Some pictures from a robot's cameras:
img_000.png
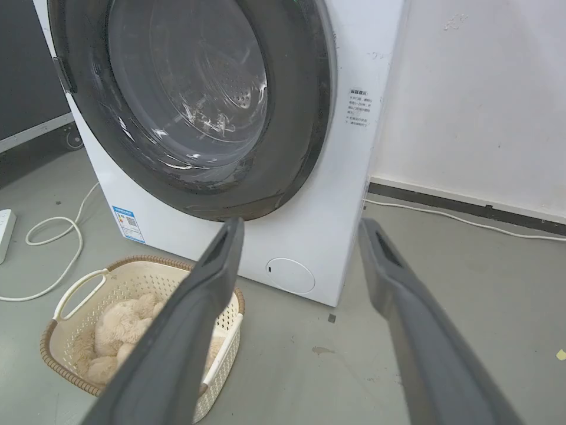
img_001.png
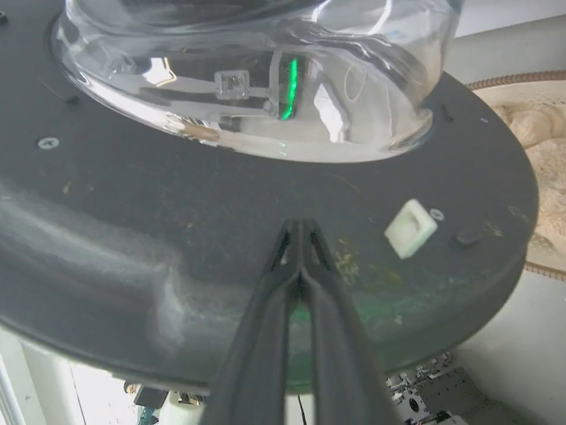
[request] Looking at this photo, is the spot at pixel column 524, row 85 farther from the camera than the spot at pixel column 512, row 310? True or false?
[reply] false
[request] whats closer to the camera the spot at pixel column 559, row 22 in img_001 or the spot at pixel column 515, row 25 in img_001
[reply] I'd say the spot at pixel column 559, row 22 in img_001.
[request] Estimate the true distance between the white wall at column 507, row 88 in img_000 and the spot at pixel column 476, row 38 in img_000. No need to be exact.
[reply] 0.16 m or so.
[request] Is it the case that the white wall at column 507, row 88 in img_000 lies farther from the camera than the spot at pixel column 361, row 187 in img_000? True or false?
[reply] true
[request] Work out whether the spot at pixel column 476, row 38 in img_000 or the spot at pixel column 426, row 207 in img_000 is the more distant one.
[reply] It would be the spot at pixel column 426, row 207 in img_000.
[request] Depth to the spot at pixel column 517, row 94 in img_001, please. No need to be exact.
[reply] Roughly 0.38 m.
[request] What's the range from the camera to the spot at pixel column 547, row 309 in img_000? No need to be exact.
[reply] Maybe 0.67 m.
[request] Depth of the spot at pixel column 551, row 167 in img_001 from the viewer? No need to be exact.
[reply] I'd say 0.36 m.
